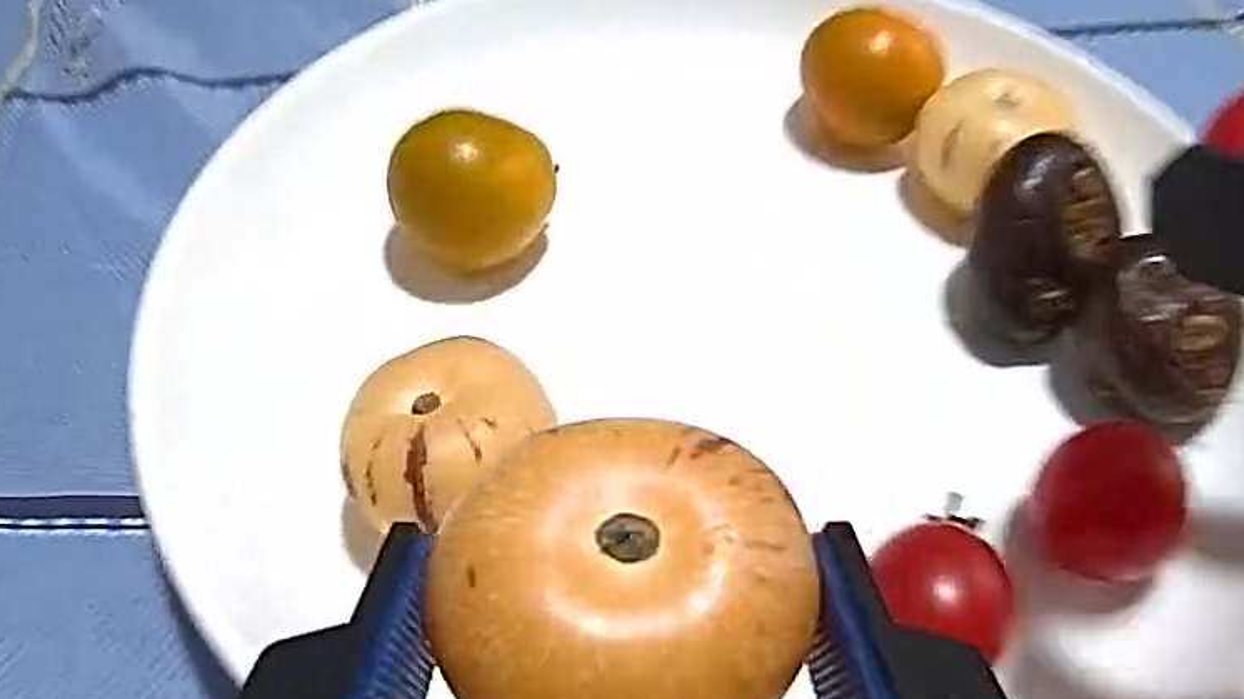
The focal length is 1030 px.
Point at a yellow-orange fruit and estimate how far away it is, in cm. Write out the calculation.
Location: (471, 189)
Opposite edges: (387, 167), (547, 220)
Span in the image = sqrt((547 - 387)^2 + (220 - 167)^2) = 169 px
Actual span: about 3.8 cm
Distance from the camera = focal length * actual span / span in the image = 1030 * 3.8 / 169 = 23.2 cm
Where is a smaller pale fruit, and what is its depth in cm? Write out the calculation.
Location: (434, 427)
Opposite edges: (352, 495), (511, 354)
Span in the image = sqrt((511 - 352)^2 + (495 - 354)^2) = 213 px
Actual span: about 3.7 cm
Distance from the camera = focal length * actual span / span in the image = 1030 * 3.7 / 213 = 17.9 cm
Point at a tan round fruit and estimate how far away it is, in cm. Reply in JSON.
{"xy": [621, 589], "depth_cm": 10.2}
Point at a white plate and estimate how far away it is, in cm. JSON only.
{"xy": [667, 0], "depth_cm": 29.1}
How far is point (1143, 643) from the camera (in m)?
0.168
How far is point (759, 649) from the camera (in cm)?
10.1
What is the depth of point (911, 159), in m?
0.271
